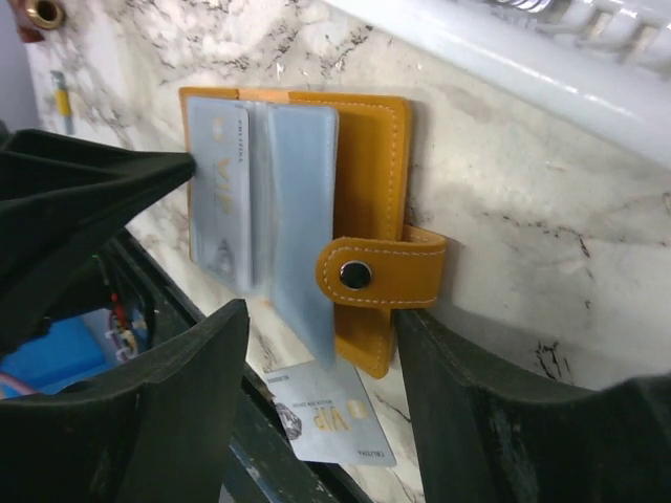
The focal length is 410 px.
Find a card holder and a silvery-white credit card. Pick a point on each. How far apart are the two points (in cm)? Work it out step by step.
Card holder: at (399, 257), depth: about 12.3 cm
Silvery-white credit card: at (325, 409), depth: about 20.7 cm
Gap in the image plane: about 8.1 cm
Depth gap = 20.7 - 12.3 = 8.4 cm
Straight-line distance = sqrt(gap in the image plane^2 + depth gap^2) = sqrt(8.1^2 + 8.4^2) = 11.7 cm
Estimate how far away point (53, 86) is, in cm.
40.9
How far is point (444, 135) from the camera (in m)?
0.12
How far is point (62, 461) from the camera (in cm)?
5.3
